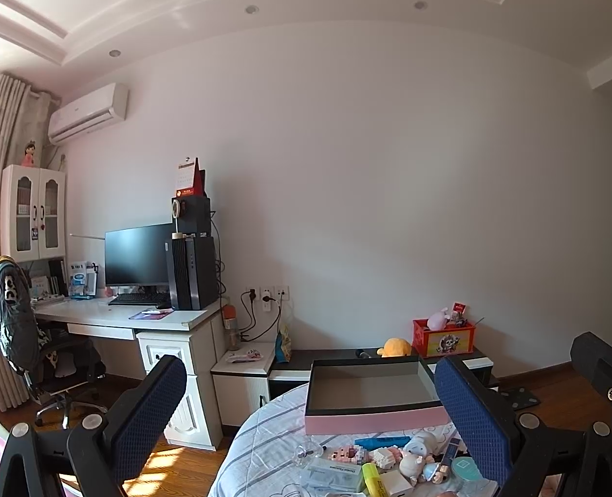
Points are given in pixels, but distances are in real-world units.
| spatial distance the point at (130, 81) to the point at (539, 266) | 327 cm |
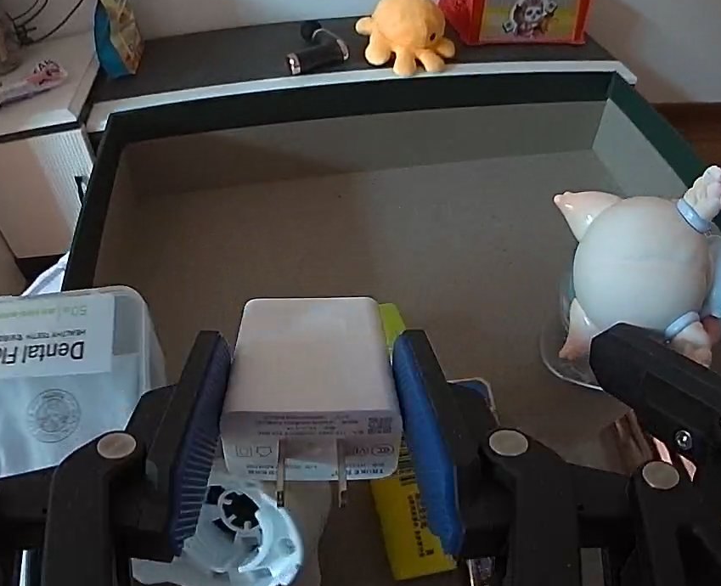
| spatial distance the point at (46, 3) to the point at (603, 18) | 149 cm |
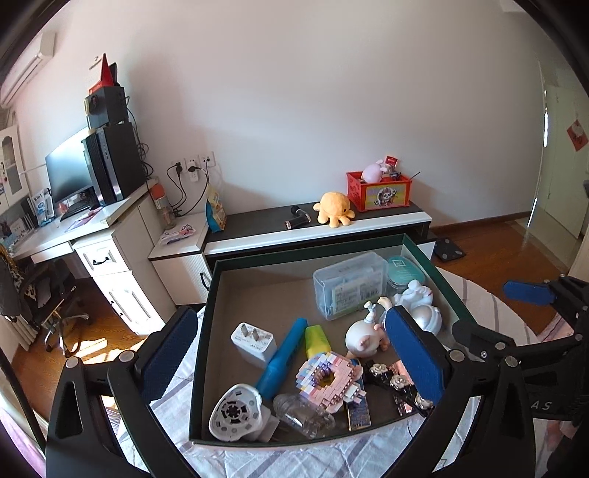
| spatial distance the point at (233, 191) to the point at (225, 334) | 108 cm |
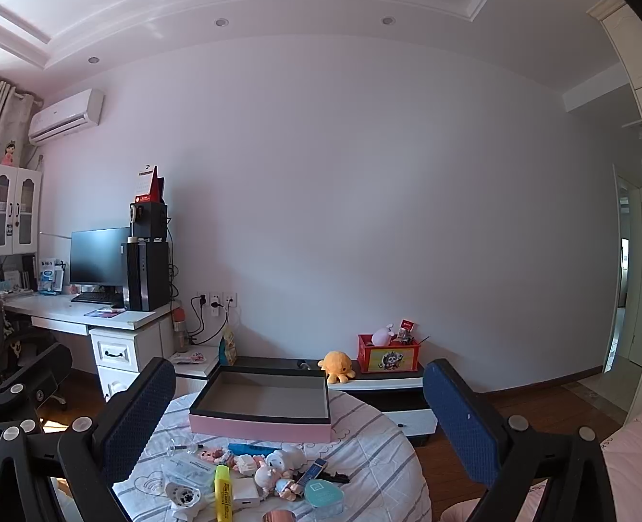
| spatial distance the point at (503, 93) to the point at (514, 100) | 11 cm |
